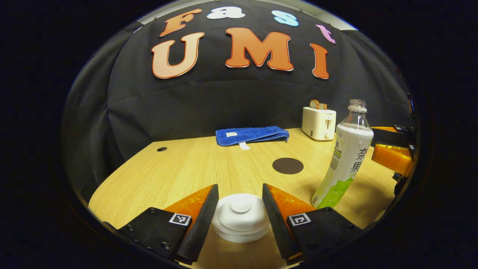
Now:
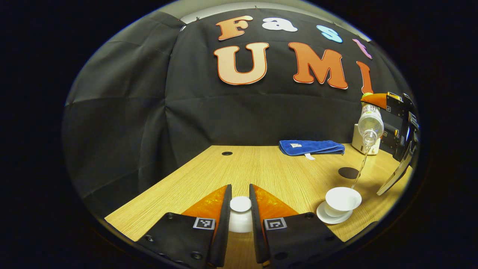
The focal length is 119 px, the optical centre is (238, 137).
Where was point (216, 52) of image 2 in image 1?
[153, 49]
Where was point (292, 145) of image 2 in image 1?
[227, 134]
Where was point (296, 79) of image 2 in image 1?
[228, 64]
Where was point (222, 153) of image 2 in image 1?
[158, 149]
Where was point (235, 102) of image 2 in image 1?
[166, 96]
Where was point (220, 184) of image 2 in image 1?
[142, 181]
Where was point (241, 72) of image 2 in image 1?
[173, 65]
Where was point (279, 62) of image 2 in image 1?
[212, 49]
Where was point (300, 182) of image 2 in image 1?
[217, 179]
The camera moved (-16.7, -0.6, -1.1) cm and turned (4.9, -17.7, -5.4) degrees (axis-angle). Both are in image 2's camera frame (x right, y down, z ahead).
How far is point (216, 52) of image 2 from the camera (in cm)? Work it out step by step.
Match in image 1: (153, 49)
Lens distortion: too large to triangulate
Estimated depth ≈ 53.2 cm
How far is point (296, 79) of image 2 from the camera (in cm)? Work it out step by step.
Match in image 1: (228, 64)
Lens distortion: too large to triangulate
Estimated depth ≈ 52.0 cm
